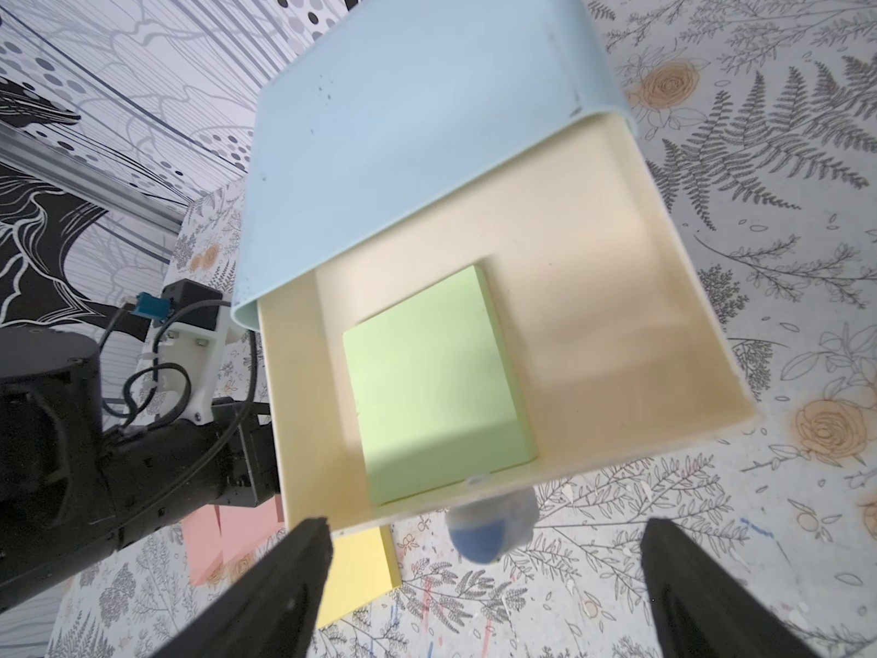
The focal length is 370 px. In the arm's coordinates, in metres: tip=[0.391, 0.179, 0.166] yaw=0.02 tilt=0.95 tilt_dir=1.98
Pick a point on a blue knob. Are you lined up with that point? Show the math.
Blue knob: pixel (491, 528)
Going straight down, the gripper lands at: (532, 529)
Error right in the picture ≈ -0.009 m
Error up in the picture ≈ 0.001 m
Picture right, in the arm's axes = (cos(yaw), sin(yaw)) = (cos(0.02), sin(0.02)) = (1.000, 0.020)
Picture up, in the arm's axes = (-sin(yaw), cos(yaw)) = (-0.020, 1.000)
Move = error right · picture right + error up · picture up = -0.009 · (1.000, 0.020) + 0.001 · (-0.020, 1.000) = (-0.009, 0.001) m
New position = tip + move = (0.391, 0.179) + (-0.009, 0.001) = (0.382, 0.180) m
Distance to move = √((-0.009)² + 0.001²) = 0.009 m
Lined up (within 0.02 m)? 0.009 < 0.02, so yes
